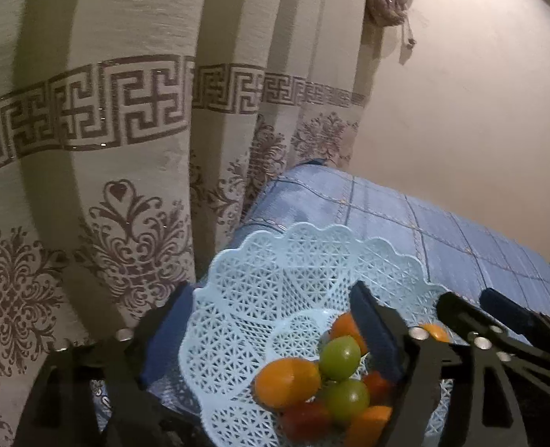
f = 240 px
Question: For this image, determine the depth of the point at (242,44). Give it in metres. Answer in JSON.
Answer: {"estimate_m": 0.179}

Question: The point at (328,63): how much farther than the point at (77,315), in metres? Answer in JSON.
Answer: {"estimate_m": 0.312}

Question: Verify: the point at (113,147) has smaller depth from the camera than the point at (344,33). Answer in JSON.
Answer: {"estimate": true}

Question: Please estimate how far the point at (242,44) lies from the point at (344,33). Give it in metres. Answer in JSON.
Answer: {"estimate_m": 0.490}

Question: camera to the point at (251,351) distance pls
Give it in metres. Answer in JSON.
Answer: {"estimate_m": 0.162}

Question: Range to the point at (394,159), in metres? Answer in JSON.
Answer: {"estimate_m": 1.014}

